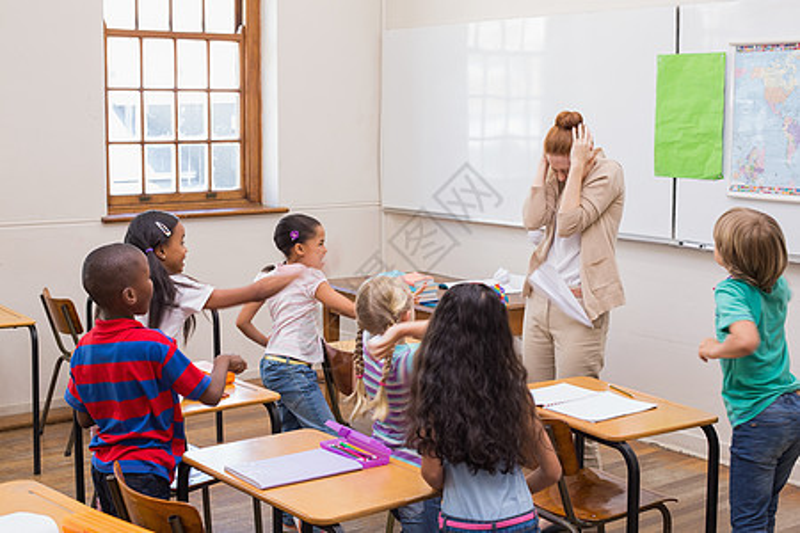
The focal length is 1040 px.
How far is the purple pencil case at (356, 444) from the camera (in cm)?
262.9
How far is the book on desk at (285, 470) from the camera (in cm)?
252.9
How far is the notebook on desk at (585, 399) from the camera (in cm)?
317.2
